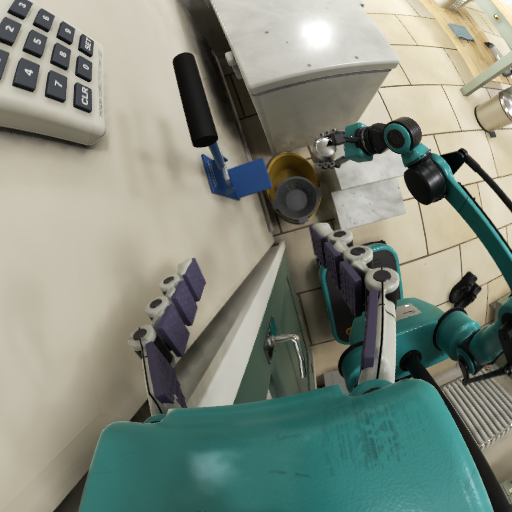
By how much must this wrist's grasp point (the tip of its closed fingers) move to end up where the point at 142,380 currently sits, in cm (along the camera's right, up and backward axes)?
(-10.2, -10.7, -2.0)

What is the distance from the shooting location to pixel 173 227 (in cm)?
30.6

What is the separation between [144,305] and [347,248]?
19.3 cm

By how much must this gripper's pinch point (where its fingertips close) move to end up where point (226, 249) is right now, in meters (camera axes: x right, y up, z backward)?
(-0.065, 0.020, -0.357)

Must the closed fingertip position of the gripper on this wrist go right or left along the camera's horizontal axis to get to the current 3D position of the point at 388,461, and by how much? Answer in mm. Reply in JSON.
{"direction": "right", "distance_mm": 21}

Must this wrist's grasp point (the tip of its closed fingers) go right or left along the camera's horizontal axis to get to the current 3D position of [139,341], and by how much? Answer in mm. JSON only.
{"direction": "left", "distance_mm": 52}

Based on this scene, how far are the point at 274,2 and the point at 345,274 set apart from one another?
38.53 inches

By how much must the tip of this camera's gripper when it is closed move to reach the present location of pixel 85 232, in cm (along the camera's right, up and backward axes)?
(-14.2, 2.5, -0.5)

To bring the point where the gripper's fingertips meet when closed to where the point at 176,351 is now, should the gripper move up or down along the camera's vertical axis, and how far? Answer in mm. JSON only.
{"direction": "down", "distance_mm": 42}

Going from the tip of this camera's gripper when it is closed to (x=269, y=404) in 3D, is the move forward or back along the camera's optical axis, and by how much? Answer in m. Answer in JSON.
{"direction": "back", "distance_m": 0.105}

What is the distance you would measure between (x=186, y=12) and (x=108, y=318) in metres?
1.547

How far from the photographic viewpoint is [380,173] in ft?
2.737

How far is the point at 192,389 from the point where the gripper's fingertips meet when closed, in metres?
0.166

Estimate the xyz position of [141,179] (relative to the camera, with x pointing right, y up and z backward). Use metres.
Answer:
(-0.142, 0.095, -0.251)

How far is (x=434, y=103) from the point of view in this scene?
1079mm

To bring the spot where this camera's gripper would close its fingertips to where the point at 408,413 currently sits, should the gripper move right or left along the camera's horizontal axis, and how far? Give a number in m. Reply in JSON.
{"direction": "right", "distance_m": 0.027}

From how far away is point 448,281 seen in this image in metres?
1.287

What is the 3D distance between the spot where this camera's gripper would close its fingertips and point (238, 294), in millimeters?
422

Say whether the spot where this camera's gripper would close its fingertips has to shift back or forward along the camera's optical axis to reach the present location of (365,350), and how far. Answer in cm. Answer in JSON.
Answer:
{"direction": "back", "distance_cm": 9.1}

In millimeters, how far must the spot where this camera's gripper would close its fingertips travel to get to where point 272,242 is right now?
1201
